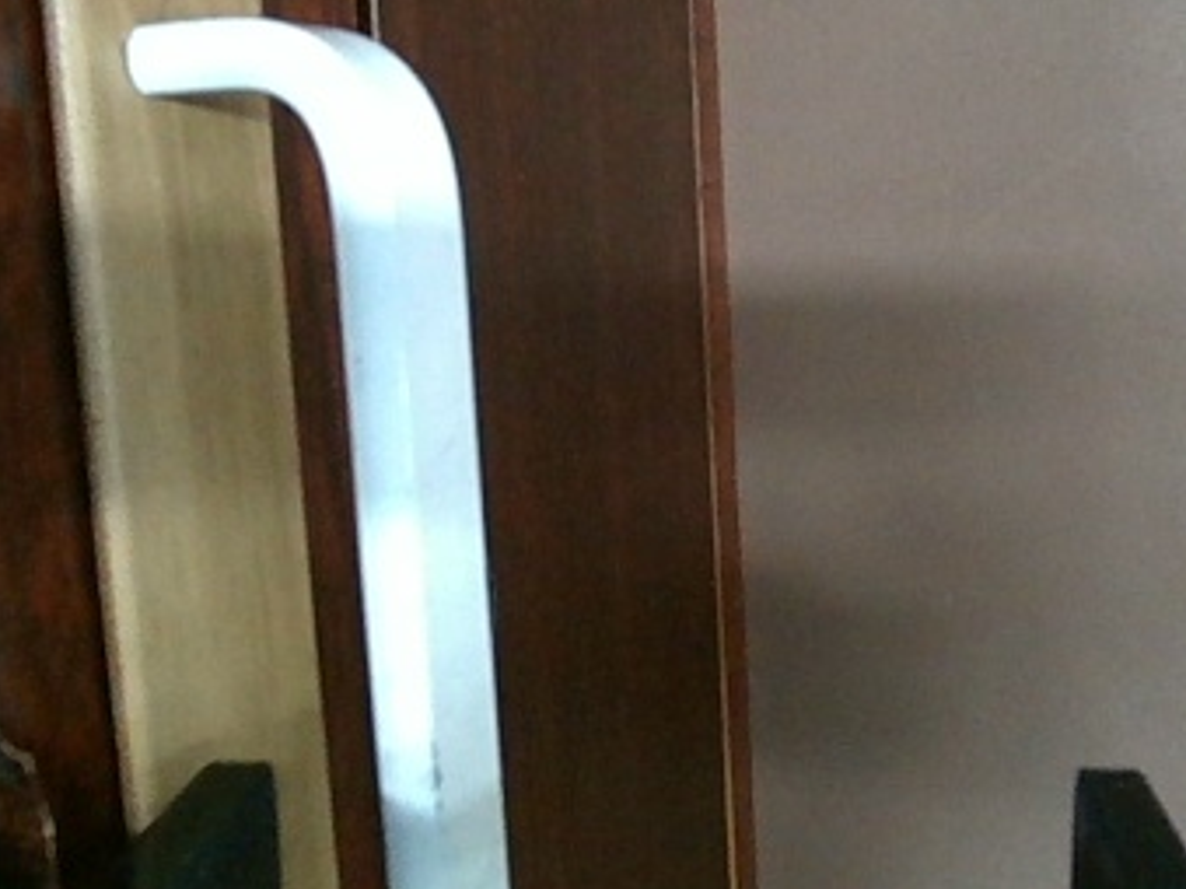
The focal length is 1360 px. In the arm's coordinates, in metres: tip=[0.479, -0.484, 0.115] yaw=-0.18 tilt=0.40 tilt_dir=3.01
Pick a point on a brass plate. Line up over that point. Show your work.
Brass plate: at (183, 488)
Spot straight below the gripper: (947, 563)
Error right in the picture ≈ -0.042 m
Error up in the picture ≈ 0.047 m
Picture right, in the arm's axes = (cos(yaw), sin(yaw)) = (cos(-0.18), sin(-0.18)) = (0.984, -0.179)
Picture up, in the arm's axes = (-sin(yaw), cos(yaw)) = (0.179, 0.984)
Move = error right × picture right + error up × picture up = -0.042 × (0.984, -0.179) + 0.047 × (0.179, 0.984) = (-0.033, 0.054) m
Target = tip + move = (0.479, -0.484) + (-0.033, 0.054) = (0.446, -0.430) m
Length of the move = √((-0.033)² + 0.054²) = 0.063 m
Lined up before the move (within 0.02 m)? 0.063 ≥ 0.02, so no
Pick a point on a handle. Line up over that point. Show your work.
Handle: at (421, 628)
Spot straight below the gripper: (947, 563)
Error right in the picture ≈ -0.012 m
Error up in the picture ≈ 0.034 m (as if seen from straight overhead; perspective puts the point's pixel below the landing spot)
Picture right, in the arm's axes = (cos(yaw), sin(yaw)) = (cos(-0.18), sin(-0.18)) = (0.984, -0.179)
Picture up, in the arm's axes = (-sin(yaw), cos(yaw)) = (0.179, 0.984)
Move = error right × picture right + error up × picture up = -0.012 × (0.984, -0.179) + 0.034 × (0.179, 0.984) = (-0.006, 0.036) m
Target = tip + move = (0.479, -0.484) + (-0.006, 0.036) = (0.473, -0.448) m
Length of the move = √((-0.006)² + 0.036²) = 0.036 m
Lined up before the move (within 0.02 m)? 0.036 ≥ 0.02, so no
